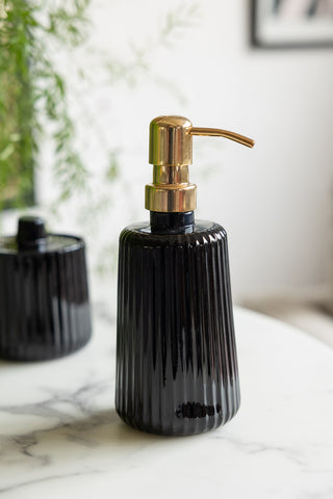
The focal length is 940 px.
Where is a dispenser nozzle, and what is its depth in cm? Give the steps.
Pixel: (176, 162)
Edge pixels: (158, 211), (190, 123)
Apparent span = √((190 - 158)² + (211 - 123)²) = 94 px
Real span ≈ 5.5 cm
Distance from the camera = focal length × real span / apparent span = 940 × 5.5 / 94 = 55.0 cm
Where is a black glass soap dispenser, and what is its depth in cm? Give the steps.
Pixel: (175, 300)
Edge pixels: (175, 116), (178, 435)
Apparent span = √((178 - 175)² + (435 - 116)²) = 319 px
Real span ≈ 19.1 cm
Distance from the camera = focal length × real span / apparent span = 940 × 19.1 / 319 = 56.3 cm
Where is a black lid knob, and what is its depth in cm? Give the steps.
Pixel: (31, 232)
Edge pixels: (30, 246), (32, 216)
Apparent span = √((32 - 30)² + (246 - 216)²) = 30 px
Real span ≈ 2.2 cm
Distance from the camera = focal length × real span / apparent span = 940 × 2.2 / 30 = 68.9 cm
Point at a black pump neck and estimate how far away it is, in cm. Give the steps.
Pixel: (172, 222)
Edge pixels: (150, 222), (194, 222)
Apparent span = 194 - 150 = 44 px
Real span ≈ 2.6 cm
Distance from the camera = focal length × real span / apparent span = 940 × 2.6 / 44 = 55.5 cm
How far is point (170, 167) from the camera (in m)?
0.55
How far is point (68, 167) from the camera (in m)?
0.82
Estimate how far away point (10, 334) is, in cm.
68.9
